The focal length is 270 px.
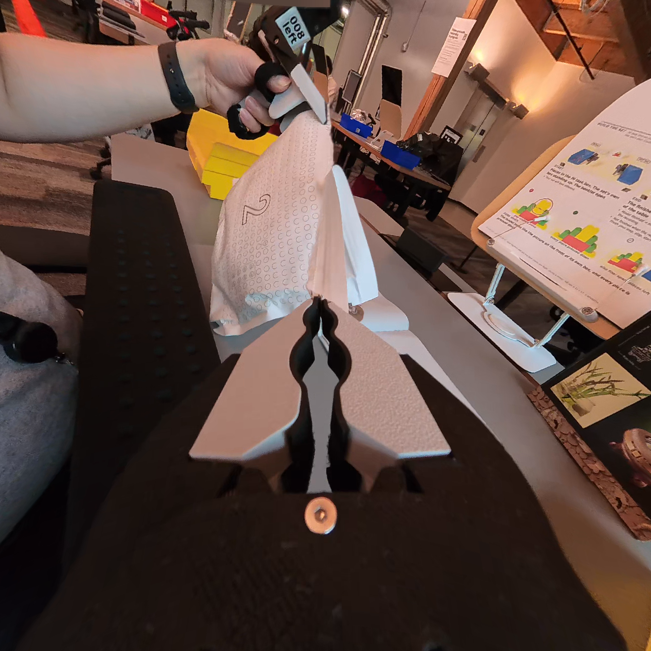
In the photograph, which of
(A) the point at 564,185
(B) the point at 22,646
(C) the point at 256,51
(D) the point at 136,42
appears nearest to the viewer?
(B) the point at 22,646

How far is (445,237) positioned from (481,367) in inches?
167.16

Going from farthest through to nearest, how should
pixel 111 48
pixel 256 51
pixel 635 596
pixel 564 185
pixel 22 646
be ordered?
1. pixel 564 185
2. pixel 256 51
3. pixel 111 48
4. pixel 635 596
5. pixel 22 646

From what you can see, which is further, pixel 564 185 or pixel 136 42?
pixel 136 42

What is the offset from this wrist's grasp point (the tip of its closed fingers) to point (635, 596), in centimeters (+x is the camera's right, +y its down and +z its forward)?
(29.2, 26.8, 10.3)

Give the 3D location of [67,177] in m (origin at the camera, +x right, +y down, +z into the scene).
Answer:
(-1.525, -0.876, 1.617)

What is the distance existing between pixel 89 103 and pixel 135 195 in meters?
0.117

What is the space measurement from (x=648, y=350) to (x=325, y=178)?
16.83 inches

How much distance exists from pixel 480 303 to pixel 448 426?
0.677 metres

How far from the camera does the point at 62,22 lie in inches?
156.12

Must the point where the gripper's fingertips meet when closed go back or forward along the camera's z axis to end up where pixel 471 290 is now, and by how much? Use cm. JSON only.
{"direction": "forward", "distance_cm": 55.1}

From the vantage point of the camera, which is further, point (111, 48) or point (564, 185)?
point (564, 185)

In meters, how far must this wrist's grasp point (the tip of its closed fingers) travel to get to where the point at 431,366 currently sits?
0.301

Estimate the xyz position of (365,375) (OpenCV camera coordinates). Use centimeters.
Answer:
(1.3, 1.6, 8.7)

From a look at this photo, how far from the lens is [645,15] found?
3.415 m

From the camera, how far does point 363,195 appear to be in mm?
3394

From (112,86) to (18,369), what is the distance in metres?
0.303

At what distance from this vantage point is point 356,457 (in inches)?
2.84

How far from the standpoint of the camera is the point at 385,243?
28.41 inches

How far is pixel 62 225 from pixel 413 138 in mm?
2280

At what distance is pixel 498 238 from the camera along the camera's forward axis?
0.516 meters

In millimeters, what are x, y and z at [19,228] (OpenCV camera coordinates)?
(-459, -145, 410)

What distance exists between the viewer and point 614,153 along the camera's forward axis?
435 millimetres

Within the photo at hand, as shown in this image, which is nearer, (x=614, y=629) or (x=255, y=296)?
(x=614, y=629)

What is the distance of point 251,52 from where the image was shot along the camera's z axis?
31.3 centimetres

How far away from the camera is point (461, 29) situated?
2729mm

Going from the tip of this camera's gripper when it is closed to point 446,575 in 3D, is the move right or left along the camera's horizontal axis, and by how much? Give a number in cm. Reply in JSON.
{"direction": "right", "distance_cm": 2.1}
